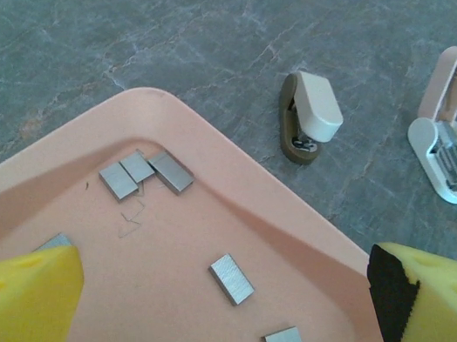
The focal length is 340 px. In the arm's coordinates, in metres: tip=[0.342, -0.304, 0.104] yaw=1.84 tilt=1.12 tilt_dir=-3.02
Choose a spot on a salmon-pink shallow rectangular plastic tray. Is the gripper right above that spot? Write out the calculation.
Salmon-pink shallow rectangular plastic tray: pixel (151, 291)
Spot straight below the gripper: (172, 316)
Gap right in the picture: about -0.012 m
Gap up in the picture: about 0.010 m
Picture right, in the arm's axes = (cos(yaw), sin(yaw)) = (cos(1.84), sin(1.84)) = (-0.266, 0.964)
Picture up, in the arm's axes = (-sin(yaw), cos(yaw)) = (-0.964, -0.266)
Move = gap right * picture right + gap up * picture up = -0.012 * (-0.266, 0.964) + 0.010 * (-0.964, -0.266) = (-0.006, -0.014) m
Target = tip + move = (0.342, -0.304) + (-0.006, -0.014) = (0.336, -0.318) m
Length of the move = sqrt((-0.006)^2 + (-0.014)^2) = 0.015 m
Lined up (within 0.02 m)? 0.015 < 0.02, so yes
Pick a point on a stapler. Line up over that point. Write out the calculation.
Stapler: pixel (434, 134)
Spot straight below the gripper: (172, 316)
Gap right in the picture: about 0.179 m
Gap up in the picture: about 0.125 m
Picture right, in the arm's axes = (cos(yaw), sin(yaw)) = (cos(1.84), sin(1.84)) = (-0.266, 0.964)
Picture up, in the arm's axes = (-sin(yaw), cos(yaw)) = (-0.964, -0.266)
Move = gap right * picture right + gap up * picture up = 0.179 * (-0.266, 0.964) + 0.125 * (-0.964, -0.266) = (-0.168, 0.139) m
Target = tip + move = (0.342, -0.304) + (-0.168, 0.139) = (0.174, -0.165) m
Length of the move = sqrt((-0.168)^2 + 0.139^2) = 0.218 m
Lined up to begin with (within 0.02 m)? 0.218 >= 0.02, so no
